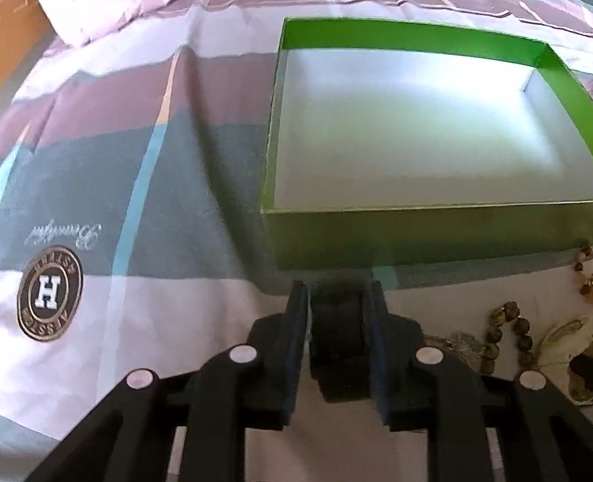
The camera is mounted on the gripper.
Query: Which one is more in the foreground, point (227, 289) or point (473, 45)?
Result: Point (227, 289).
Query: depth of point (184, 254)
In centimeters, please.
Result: 23.4 centimeters.
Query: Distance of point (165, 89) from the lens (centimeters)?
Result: 32.7 centimeters.
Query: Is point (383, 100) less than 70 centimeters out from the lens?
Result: Yep.
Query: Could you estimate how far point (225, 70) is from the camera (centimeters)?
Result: 33.4 centimeters.
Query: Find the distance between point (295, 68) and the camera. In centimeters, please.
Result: 29.3 centimeters.
